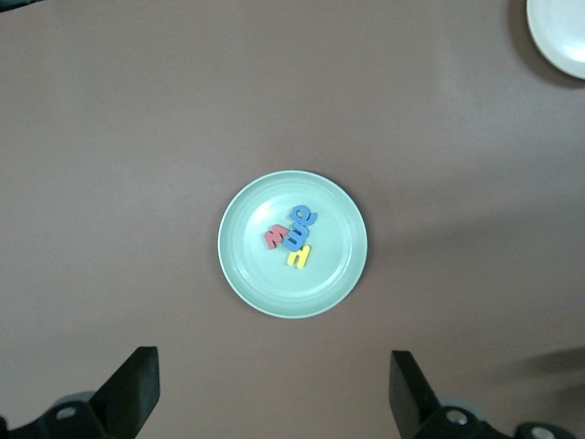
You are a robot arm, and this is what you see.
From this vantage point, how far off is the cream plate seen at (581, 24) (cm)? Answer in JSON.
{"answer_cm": 51.0}

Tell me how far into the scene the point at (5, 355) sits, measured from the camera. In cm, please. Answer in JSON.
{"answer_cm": 57.6}

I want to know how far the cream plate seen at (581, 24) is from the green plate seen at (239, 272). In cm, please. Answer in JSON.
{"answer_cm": 56.4}

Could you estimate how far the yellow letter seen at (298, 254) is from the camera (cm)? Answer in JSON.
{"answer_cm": 54.4}

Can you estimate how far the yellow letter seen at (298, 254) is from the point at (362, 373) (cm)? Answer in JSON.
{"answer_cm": 19.7}

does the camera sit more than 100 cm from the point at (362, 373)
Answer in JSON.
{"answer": false}

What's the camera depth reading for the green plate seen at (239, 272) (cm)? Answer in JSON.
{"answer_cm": 54.4}

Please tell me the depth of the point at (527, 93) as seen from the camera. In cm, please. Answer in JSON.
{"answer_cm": 52.8}

